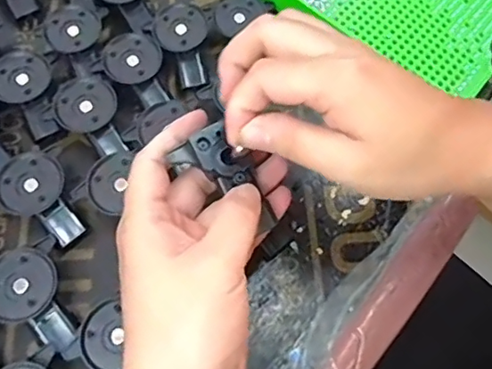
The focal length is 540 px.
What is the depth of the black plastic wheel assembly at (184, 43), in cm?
42.6
